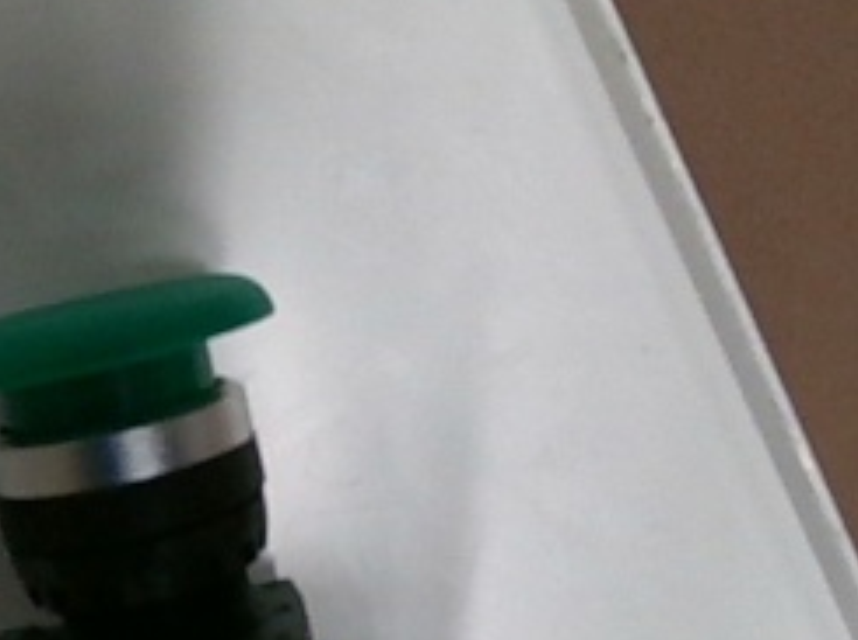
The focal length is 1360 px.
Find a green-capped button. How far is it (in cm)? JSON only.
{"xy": [113, 361], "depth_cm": 14.5}
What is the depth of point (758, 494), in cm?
19.6
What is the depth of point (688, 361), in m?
0.19
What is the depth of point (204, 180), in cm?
18.1
